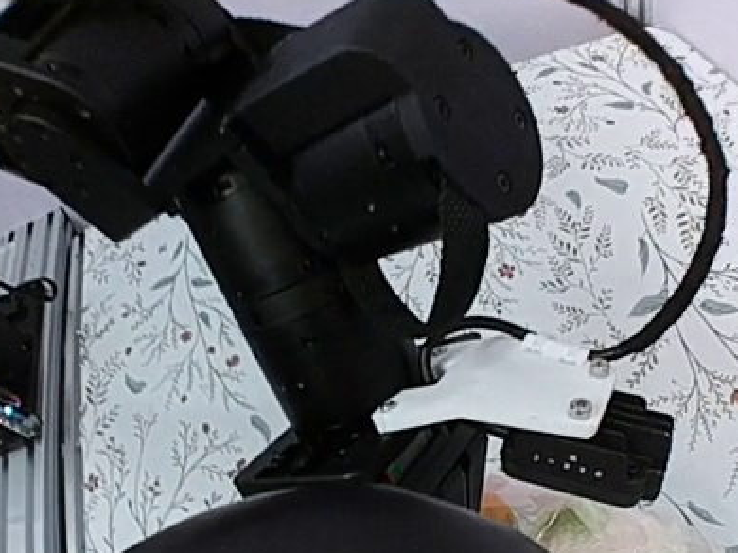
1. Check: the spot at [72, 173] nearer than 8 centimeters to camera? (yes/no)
No.
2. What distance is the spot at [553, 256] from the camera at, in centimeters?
I'd estimate 49.6 centimeters.
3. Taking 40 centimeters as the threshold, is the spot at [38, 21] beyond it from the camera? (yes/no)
No.
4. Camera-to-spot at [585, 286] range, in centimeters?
It's 46.9 centimeters away.
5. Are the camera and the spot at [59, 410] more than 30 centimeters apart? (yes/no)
Yes.
